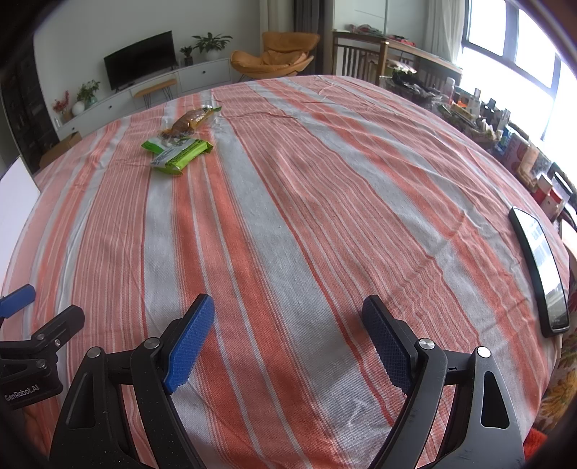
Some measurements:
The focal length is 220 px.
Give me the range from the camera to the green pack.
201 mm
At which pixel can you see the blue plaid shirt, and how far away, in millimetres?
Blue plaid shirt not found
Is the spot at pixel (x=373, y=238) farther from the camera than the spot at pixel (x=452, y=187), or is it the other way around?
The spot at pixel (x=452, y=187)
